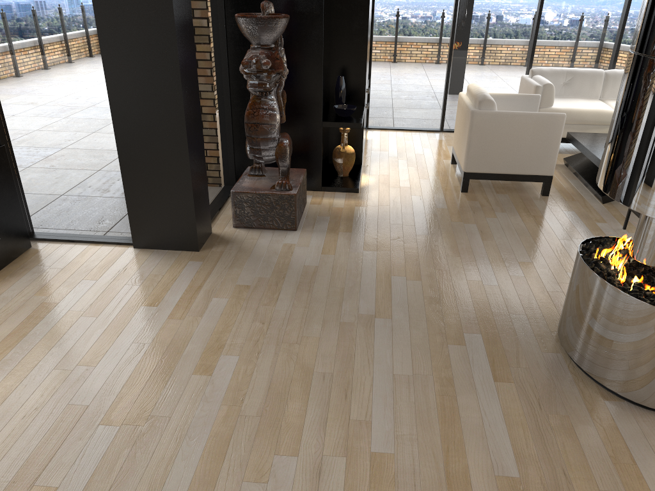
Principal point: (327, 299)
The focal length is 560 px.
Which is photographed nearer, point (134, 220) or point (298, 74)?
point (134, 220)

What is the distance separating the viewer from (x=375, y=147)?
6695 millimetres

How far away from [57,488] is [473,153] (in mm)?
4307

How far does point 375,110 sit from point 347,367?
17.6 feet

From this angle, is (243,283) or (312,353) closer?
(312,353)

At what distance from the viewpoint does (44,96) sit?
12.2 ft

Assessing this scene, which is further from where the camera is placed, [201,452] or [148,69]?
[148,69]

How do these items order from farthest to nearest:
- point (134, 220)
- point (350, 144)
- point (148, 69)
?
point (350, 144) → point (134, 220) → point (148, 69)

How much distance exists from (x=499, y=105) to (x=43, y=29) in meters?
4.20

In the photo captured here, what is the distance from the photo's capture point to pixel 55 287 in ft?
11.8

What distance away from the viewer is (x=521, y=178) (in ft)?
17.1

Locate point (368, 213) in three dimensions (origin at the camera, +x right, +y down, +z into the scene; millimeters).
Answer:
(352, -737, 4814)

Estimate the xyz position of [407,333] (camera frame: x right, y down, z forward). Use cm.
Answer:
(45, 19, 319)

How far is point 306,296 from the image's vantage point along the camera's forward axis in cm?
354

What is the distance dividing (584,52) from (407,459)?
6.45 meters

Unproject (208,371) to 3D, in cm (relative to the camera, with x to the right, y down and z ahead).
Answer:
(-60, 36, 285)

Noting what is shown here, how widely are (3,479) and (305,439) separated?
120cm

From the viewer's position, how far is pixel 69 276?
372cm

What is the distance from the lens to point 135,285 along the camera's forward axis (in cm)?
363

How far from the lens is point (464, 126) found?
210 inches

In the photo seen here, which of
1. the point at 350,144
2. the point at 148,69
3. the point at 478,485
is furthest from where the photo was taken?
the point at 350,144

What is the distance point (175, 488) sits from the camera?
7.21ft

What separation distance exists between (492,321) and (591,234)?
1764mm
